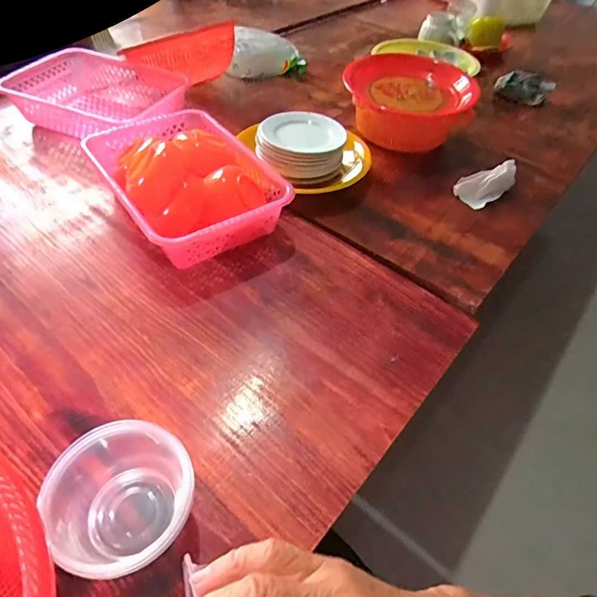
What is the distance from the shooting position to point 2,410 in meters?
0.460

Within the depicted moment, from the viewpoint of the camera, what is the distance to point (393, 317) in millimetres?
578

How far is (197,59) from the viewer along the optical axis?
101.9cm

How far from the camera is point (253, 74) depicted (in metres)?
1.059

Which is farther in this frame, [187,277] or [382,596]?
[187,277]

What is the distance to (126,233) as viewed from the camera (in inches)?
25.61

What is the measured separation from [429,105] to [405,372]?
1.966ft

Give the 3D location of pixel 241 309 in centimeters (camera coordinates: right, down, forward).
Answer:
(-7.5, 1.4, 57.0)

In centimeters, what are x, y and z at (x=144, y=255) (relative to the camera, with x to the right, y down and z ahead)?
(-22.0, -6.1, 62.2)

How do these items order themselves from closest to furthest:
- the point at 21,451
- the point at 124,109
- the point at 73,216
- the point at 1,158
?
the point at 21,451
the point at 73,216
the point at 1,158
the point at 124,109

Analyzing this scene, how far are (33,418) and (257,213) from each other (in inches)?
14.27

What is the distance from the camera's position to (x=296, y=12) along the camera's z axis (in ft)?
4.527

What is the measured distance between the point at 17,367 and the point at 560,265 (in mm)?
1462

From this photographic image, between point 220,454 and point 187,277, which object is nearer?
point 220,454

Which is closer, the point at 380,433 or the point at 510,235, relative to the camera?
the point at 380,433

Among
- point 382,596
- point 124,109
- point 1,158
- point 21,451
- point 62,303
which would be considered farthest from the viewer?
point 124,109

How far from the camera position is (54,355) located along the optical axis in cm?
50.8

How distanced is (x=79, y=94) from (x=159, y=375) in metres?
0.733

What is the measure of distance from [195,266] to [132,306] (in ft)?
0.333

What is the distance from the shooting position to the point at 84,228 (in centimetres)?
65.5

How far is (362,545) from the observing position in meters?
0.826

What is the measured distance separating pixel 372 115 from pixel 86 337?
631 millimetres

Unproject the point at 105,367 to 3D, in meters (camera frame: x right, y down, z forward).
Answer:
(-0.222, 0.079, 0.501)
